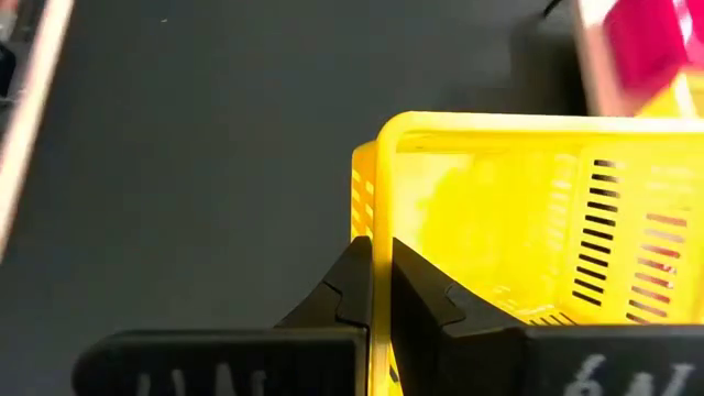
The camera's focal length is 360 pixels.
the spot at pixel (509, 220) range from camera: 18.8 centimetres
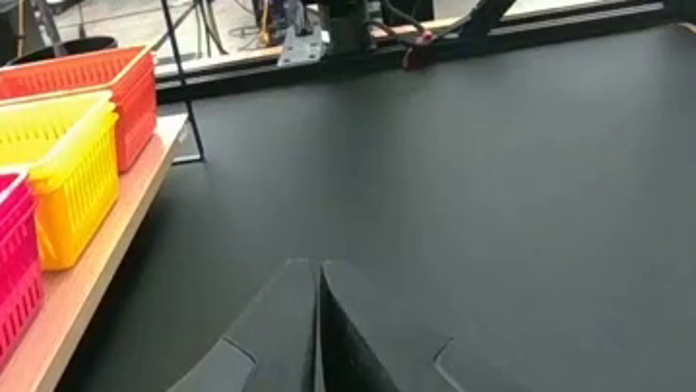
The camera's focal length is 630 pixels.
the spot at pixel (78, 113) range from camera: 44.1 centimetres
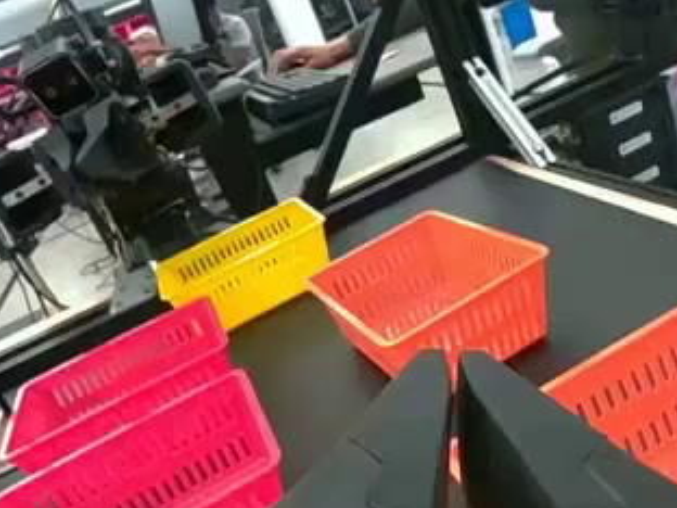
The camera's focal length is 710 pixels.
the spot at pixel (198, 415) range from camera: 44.5 centimetres
